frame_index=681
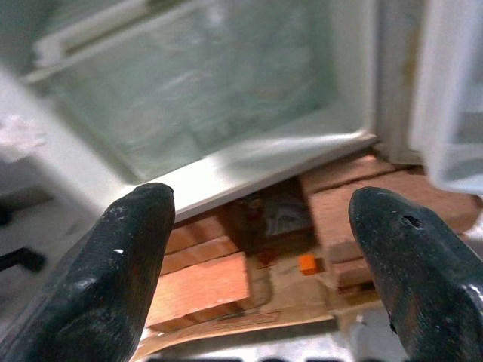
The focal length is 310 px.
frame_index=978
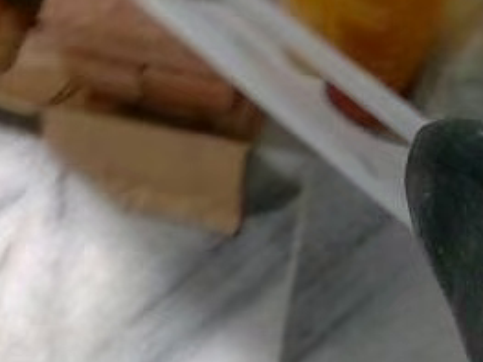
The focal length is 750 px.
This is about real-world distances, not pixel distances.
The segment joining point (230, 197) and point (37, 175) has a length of 235 millimetres.
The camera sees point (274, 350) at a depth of 781 millimetres.
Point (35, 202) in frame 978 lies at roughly 855 millimetres from the camera.
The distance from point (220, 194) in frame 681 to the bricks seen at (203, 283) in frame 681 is 189 millimetres.
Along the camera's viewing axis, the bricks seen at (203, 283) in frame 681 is 544 millimetres out.
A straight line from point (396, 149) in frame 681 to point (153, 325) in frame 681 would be 482 millimetres long.
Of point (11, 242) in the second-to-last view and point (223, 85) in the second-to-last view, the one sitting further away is point (11, 242) in the second-to-last view.
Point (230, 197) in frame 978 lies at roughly 804 millimetres from the camera.
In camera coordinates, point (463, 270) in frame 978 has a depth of 92 millimetres.
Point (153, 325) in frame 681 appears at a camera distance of 540 millimetres.
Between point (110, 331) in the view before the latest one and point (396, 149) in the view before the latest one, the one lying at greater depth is point (396, 149) in the view before the latest one.
